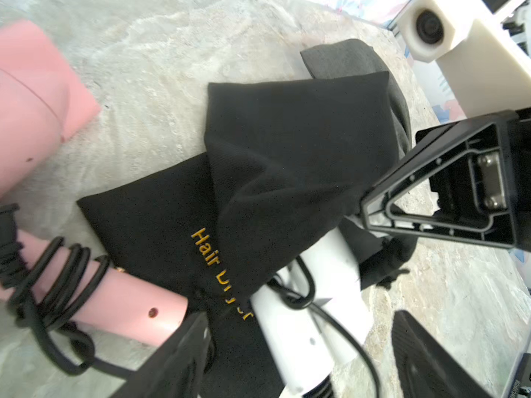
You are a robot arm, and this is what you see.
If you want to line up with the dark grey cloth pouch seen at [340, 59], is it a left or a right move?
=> right
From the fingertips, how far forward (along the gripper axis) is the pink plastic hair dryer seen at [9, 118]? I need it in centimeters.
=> 8.4
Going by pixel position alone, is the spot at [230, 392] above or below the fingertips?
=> below
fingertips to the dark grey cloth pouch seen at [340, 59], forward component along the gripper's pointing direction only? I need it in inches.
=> 13.7
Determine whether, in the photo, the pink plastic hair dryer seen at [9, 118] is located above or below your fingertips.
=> above
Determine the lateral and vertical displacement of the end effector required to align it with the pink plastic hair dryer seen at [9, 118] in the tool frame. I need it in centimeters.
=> left 17.3; up 5.2
